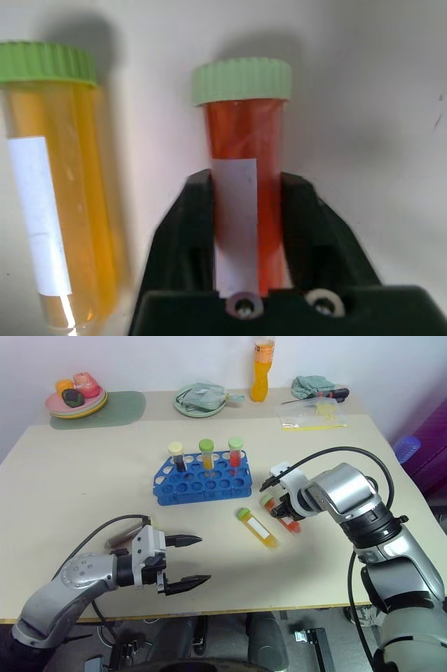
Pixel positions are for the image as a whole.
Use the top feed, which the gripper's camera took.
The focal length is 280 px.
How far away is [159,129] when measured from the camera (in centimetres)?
10.8

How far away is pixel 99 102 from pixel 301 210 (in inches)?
3.35

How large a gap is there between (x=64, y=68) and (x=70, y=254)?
0.214ft

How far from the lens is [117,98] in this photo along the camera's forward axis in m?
0.11

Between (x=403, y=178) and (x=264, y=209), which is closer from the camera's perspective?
(x=264, y=209)

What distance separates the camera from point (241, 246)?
0.09 meters

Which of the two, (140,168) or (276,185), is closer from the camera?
(276,185)

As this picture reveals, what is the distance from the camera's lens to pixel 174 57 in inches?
4.08

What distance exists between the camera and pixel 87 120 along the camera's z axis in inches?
4.03

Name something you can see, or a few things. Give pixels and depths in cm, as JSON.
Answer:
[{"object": "red test tube", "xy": [243, 133], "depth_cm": 8.2}]

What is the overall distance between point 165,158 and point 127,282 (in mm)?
59

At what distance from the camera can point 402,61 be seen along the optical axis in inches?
4.03

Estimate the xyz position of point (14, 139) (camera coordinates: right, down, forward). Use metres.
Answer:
(-0.068, -0.009, 0.090)

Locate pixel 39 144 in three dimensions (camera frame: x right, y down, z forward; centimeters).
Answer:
(-6.0, -0.8, 9.1)

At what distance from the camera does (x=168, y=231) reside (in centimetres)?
7.0

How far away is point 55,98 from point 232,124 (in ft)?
0.20

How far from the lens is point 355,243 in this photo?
0.229ft
